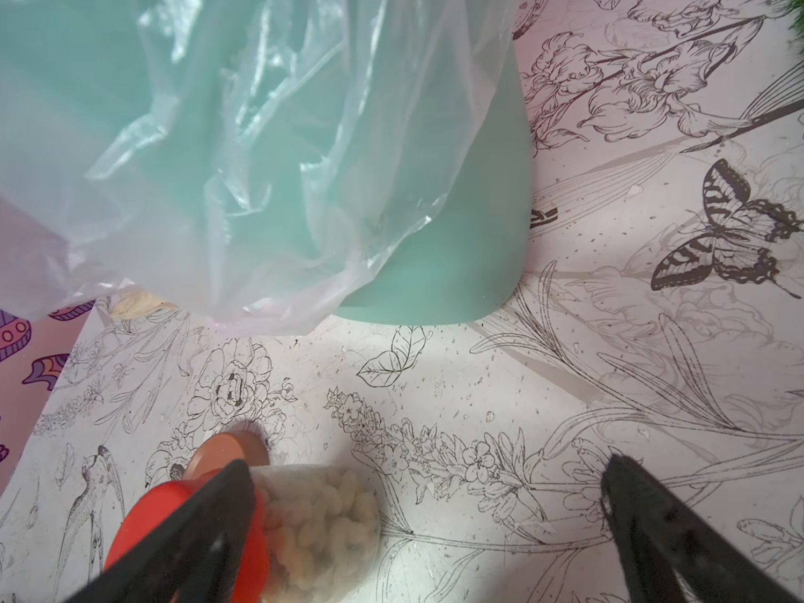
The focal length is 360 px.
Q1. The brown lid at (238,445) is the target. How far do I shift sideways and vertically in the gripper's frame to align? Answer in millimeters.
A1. 156 millimeters left, 160 millimeters down.

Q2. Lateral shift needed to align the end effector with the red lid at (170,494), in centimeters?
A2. 11.1 centimeters left.

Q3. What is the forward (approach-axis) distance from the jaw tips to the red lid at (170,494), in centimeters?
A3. Around 3.6 centimeters.

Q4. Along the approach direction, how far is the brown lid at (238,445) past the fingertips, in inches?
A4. Around 5.6 inches.

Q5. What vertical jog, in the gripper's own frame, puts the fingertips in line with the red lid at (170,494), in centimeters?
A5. 6.0 centimeters down.

